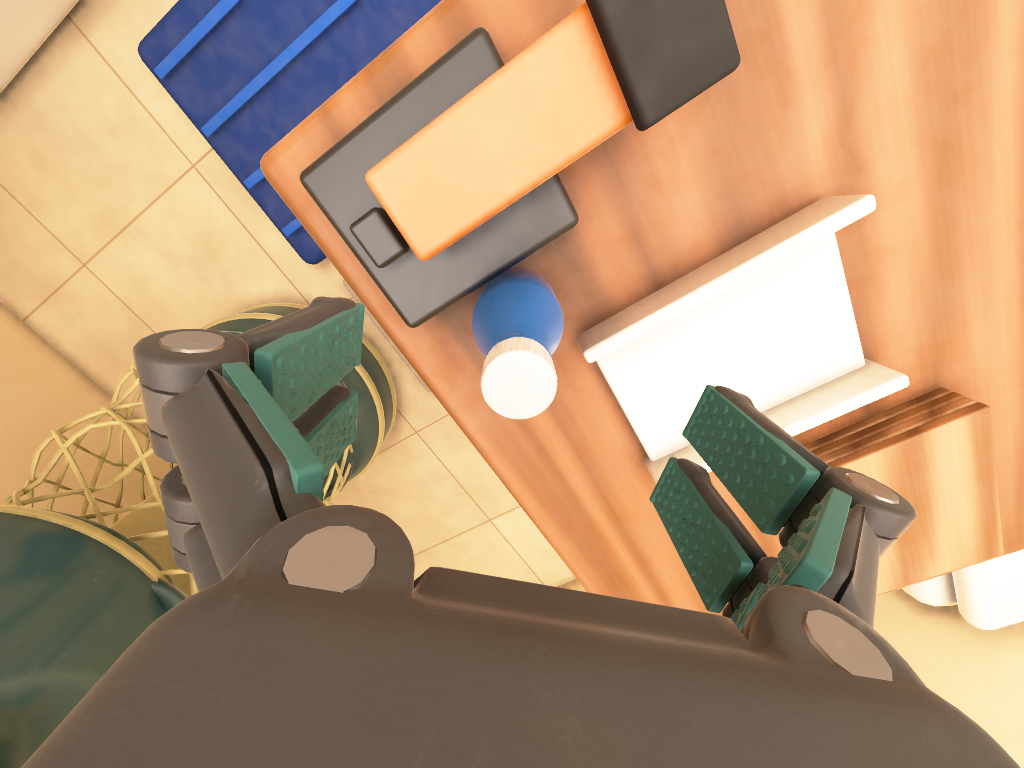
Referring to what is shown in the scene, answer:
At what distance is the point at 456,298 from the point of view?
221 mm

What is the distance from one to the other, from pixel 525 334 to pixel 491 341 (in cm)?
1.7

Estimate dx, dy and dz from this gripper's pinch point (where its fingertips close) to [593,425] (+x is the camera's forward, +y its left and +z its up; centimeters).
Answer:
(16.2, -6.0, -2.3)

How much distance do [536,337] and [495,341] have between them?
18mm

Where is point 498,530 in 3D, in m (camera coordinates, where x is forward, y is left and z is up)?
(1.411, 0.051, -0.557)

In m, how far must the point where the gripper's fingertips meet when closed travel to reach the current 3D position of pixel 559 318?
0.082

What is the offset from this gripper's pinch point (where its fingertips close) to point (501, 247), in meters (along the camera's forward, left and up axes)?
(0.080, 0.010, 0.086)

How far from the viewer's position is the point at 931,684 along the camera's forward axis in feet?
2.700

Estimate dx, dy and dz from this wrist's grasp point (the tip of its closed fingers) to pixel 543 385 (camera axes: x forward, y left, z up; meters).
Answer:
(0.005, -0.007, 0.009)

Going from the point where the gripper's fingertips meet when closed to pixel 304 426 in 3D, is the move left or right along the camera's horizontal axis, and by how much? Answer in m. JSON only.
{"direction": "left", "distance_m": 0.060}

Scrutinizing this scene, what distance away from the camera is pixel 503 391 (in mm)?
134

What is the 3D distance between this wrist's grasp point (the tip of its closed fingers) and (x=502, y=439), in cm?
17.2

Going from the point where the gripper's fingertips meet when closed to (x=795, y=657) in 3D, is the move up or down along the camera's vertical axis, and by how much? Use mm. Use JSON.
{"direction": "down", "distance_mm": 19}

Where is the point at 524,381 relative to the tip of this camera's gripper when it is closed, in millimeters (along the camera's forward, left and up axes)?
(4, 0, 11)

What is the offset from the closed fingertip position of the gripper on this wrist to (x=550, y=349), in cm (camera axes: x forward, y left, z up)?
(4.6, -1.4, 2.6)

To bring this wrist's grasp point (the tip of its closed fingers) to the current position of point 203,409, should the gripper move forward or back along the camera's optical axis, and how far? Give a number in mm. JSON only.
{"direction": "back", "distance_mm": 71}

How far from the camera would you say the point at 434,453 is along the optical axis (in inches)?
49.84

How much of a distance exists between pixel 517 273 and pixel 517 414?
0.342 feet

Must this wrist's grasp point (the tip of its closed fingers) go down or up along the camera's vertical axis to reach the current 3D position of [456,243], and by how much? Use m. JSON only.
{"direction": "up", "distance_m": 0.088}

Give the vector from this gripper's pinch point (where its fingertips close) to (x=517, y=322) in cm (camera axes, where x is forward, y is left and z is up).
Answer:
(3.4, 0.2, 3.7)
